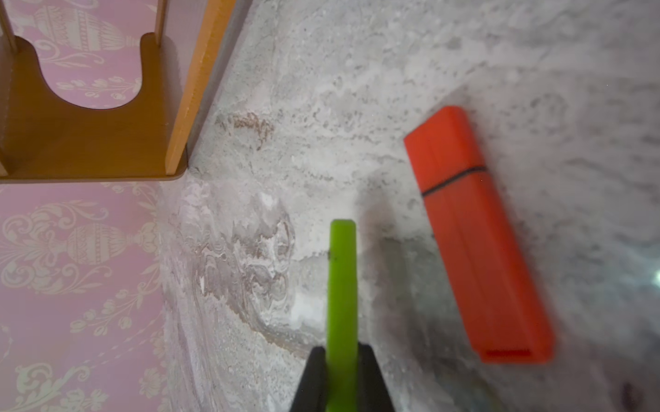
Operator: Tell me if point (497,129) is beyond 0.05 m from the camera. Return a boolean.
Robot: True
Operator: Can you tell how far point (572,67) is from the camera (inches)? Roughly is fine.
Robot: The depth is 2 in.
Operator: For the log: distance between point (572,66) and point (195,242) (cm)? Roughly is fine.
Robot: Somewhere around 36 cm.
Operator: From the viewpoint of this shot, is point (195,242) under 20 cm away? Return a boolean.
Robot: False
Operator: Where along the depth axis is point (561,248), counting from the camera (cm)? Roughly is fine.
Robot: Roughly 6 cm from the viewpoint.
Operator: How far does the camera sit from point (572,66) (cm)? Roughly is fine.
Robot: It's 6 cm away.
